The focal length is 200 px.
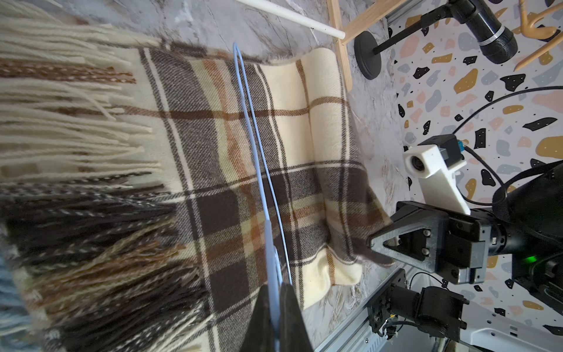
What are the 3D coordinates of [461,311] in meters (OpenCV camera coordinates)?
(0.368, 0.241, 0.394)

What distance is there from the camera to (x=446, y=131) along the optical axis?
611 millimetres

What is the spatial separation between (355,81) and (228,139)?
400mm

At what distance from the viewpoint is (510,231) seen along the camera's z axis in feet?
0.753

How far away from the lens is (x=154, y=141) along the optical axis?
177 millimetres

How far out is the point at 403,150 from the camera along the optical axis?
25.01 inches

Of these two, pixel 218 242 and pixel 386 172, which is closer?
pixel 218 242

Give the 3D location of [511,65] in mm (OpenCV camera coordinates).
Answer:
(589, -279, 500)

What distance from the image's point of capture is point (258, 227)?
24.8cm

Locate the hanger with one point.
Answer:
(259, 146)

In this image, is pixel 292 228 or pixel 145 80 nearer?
pixel 145 80

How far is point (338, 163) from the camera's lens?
278 millimetres

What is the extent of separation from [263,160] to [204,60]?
13.0 centimetres

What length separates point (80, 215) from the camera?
0.444 feet

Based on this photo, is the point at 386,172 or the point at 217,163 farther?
the point at 386,172

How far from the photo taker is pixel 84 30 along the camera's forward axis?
6.63 inches

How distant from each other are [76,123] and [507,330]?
660 mm

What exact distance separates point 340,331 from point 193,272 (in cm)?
34.8
